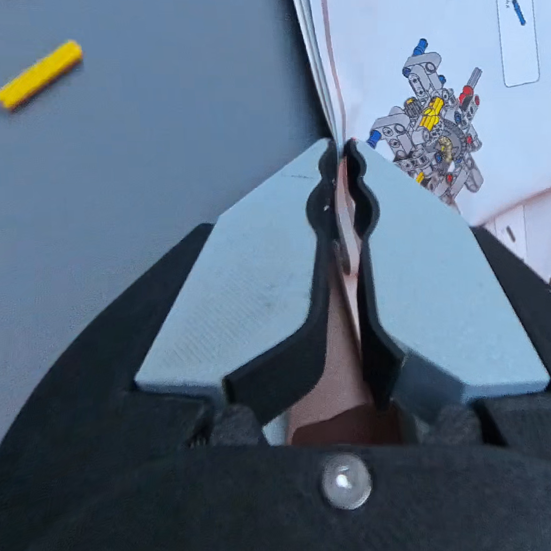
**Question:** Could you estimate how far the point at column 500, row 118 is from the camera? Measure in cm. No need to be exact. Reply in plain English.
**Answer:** The camera is separated from the point at column 500, row 118 by 15 cm.

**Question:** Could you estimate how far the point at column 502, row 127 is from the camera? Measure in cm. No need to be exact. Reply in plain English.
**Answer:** The camera is separated from the point at column 502, row 127 by 15 cm.

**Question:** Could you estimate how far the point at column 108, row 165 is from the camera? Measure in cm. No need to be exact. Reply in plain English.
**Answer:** The camera is separated from the point at column 108, row 165 by 13 cm.

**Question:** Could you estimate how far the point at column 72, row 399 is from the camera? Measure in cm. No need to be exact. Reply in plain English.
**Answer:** The camera is separated from the point at column 72, row 399 by 7 cm.

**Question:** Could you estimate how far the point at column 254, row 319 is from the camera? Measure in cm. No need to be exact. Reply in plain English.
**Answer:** The camera is separated from the point at column 254, row 319 by 8 cm.

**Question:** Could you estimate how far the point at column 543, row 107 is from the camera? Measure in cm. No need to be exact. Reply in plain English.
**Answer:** The camera is separated from the point at column 543, row 107 by 15 cm.

